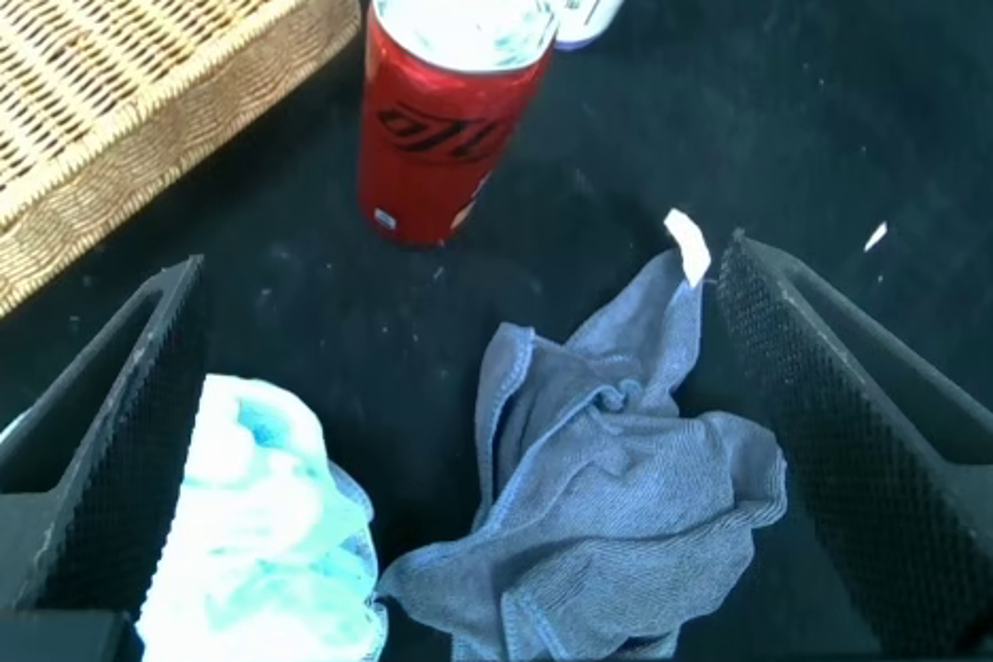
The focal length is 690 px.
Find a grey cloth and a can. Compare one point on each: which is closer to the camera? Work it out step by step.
Grey cloth: at (629, 493), depth ~ 26.2 cm
Can: at (459, 5), depth ~ 19.4 cm
Comparison: 19.4 < 26.2
Closer: can
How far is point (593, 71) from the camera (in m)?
0.363
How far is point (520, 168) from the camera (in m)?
0.342
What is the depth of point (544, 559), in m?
0.271
